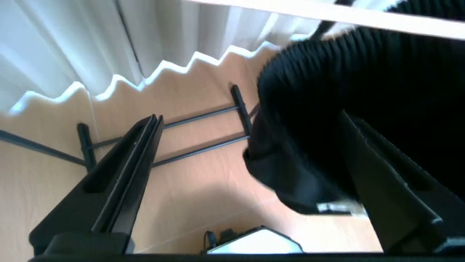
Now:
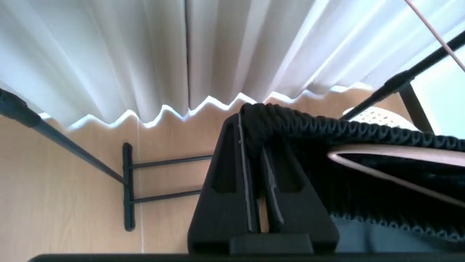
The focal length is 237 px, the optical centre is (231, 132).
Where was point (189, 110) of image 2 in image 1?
[143, 79]
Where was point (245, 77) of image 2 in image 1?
[196, 34]
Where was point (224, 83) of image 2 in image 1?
[175, 45]
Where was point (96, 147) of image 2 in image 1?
[48, 130]
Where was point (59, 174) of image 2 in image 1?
[10, 165]
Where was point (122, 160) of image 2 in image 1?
[79, 141]
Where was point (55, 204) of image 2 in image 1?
[12, 197]
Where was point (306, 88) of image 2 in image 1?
[266, 39]
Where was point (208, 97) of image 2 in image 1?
[163, 61]
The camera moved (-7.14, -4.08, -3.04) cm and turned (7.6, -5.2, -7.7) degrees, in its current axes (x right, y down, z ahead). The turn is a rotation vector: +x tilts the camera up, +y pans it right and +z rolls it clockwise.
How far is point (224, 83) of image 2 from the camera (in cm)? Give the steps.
Same point in image 1: (175, 45)
Lens distortion: small
Corrected for the turn = (175, 45) rotated by (-7.6, 5.2, 7.7) degrees = (208, 75)
Shift in x = 208 − 224 = -16 px
Pixels from centre = 208 − 231 = -23 px
Depth = (focal length × move right − pixels from centre × move ahead) ÷ shift = (237 × (-7.14) − (-23) × (-3.04)) ÷ (-16) = (-1692.18 − 69.92) ÷ (-16) = -1762.1 ÷ (-16) = 110.1 cm
